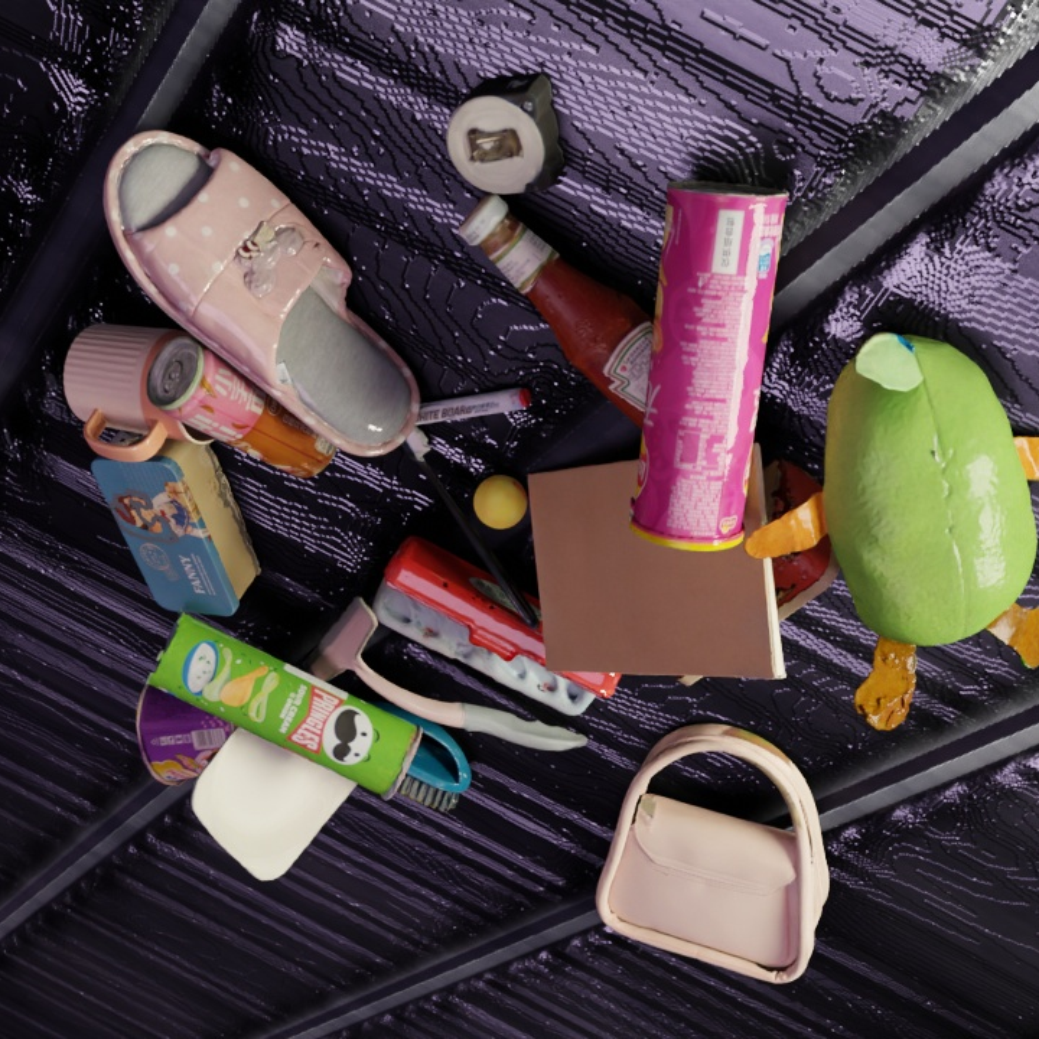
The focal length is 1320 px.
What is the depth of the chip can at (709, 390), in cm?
79.1
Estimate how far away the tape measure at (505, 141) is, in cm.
80.2
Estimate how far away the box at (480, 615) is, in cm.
106.0
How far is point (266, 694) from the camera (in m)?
1.116
